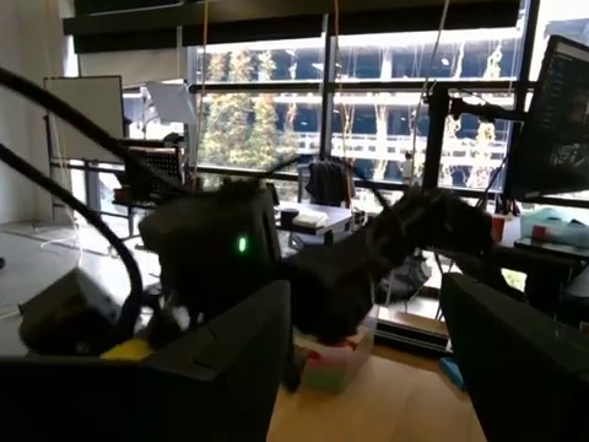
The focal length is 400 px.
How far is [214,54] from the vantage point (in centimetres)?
384.9

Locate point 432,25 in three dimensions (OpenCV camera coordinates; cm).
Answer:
(106.0, -150.1, 298.0)

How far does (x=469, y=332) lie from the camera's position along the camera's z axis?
0.086m

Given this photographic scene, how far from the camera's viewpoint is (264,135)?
3.743 meters

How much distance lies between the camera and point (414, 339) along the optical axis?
2.502 feet

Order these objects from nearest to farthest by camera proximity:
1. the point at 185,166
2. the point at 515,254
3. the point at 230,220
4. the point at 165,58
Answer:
the point at 230,220 < the point at 515,254 < the point at 185,166 < the point at 165,58

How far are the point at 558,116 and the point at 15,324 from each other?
124.54 inches

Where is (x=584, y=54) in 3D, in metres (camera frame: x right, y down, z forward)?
(0.666, -0.382, 0.866)

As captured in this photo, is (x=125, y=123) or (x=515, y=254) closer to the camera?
(x=515, y=254)

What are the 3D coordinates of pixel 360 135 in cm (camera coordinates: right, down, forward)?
(56.7, -73.2, 339.4)

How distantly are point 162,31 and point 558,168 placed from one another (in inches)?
158.37

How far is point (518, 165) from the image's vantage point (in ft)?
3.059

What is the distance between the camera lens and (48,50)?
4576 mm

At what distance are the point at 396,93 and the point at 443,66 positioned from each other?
0.419m

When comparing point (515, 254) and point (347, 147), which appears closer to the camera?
point (515, 254)

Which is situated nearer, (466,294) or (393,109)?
(466,294)

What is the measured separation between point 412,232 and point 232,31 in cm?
386.1

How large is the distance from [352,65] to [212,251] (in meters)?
3.423

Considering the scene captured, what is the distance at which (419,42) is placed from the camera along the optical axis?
10.153ft

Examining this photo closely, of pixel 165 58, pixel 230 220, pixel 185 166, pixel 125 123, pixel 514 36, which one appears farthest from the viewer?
pixel 165 58

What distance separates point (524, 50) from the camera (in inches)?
113.61

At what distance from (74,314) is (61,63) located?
532.1 centimetres

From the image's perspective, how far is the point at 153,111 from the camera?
3.604 m
